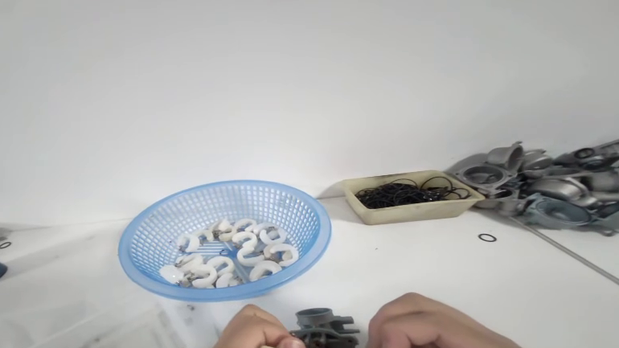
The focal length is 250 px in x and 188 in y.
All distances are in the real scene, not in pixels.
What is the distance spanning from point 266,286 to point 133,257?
0.584ft

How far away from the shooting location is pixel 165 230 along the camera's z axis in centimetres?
36.3

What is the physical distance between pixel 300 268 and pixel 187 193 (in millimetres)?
265

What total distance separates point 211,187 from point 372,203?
0.287 meters

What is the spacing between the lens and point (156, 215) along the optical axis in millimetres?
353

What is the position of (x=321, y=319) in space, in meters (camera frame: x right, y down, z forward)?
(0.015, 0.179, 0.225)

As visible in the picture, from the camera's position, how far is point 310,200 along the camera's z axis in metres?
0.369

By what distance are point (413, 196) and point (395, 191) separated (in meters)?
0.029

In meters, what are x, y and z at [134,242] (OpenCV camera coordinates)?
(-0.232, 0.119, 0.284)

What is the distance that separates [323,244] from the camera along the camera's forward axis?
0.945 ft

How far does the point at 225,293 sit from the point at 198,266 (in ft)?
0.394

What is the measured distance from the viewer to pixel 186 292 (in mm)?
208

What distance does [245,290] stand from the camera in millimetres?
225

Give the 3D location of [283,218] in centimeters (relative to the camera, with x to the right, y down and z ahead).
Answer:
(-4.1, 9.6, 42.4)

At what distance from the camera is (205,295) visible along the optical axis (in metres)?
0.213

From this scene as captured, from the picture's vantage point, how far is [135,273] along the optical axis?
222mm

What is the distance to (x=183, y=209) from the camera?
0.398 m
